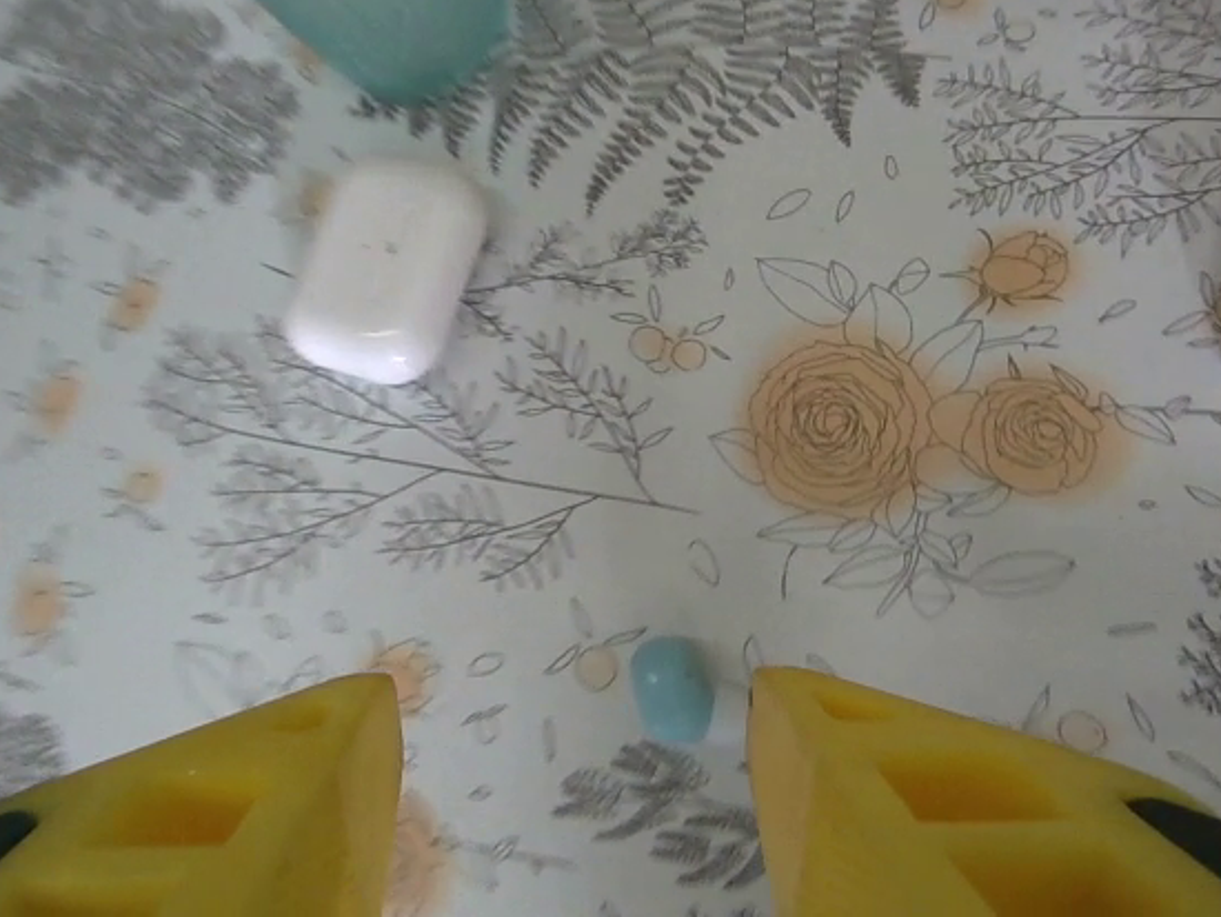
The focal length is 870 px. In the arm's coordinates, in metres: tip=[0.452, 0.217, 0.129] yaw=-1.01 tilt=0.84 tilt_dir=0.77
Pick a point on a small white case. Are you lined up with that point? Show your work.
Small white case: pixel (396, 240)
Spot straight below the gripper: (674, 717)
Error right in the picture ≈ -0.059 m
Error up in the picture ≈ 0.111 m
Picture right, in the arm's axes = (cos(yaw), sin(yaw)) = (cos(-1.01), sin(-1.01)) = (0.532, -0.847)
Picture up, in the arm's axes = (-sin(yaw), cos(yaw)) = (0.847, 0.532)
Move = error right × picture right + error up × picture up = -0.059 × (0.532, -0.847) + 0.111 × (0.847, 0.532) = (0.063, 0.109) m
New position = tip + move = (0.452, 0.217) + (0.063, 0.109) = (0.515, 0.326) m
Distance to move = √(0.063² + 0.109²) = 0.126 m
Lined up (within 0.02 m)? 0.126 ≥ 0.02, so no
